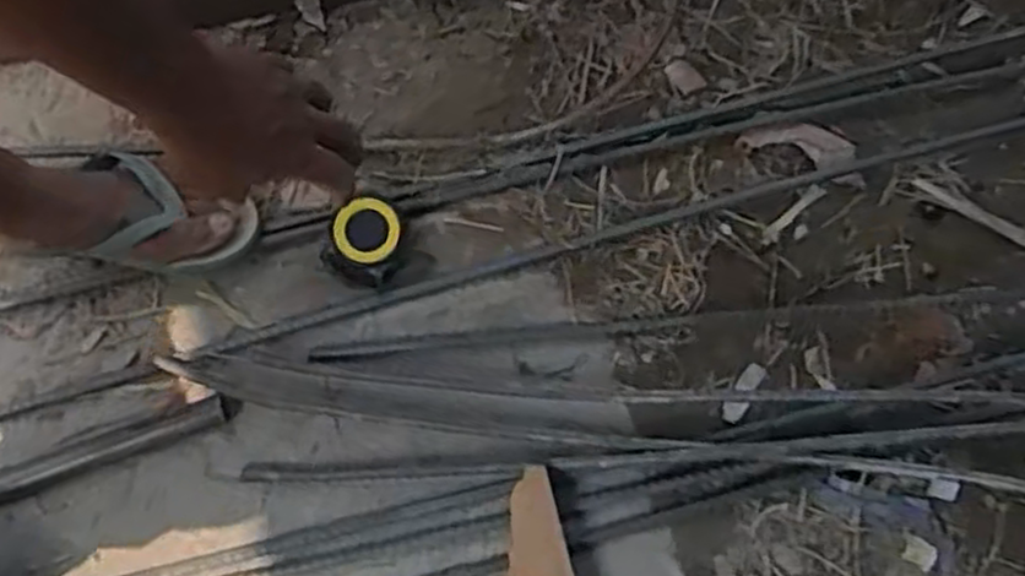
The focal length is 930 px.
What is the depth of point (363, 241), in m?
0.803
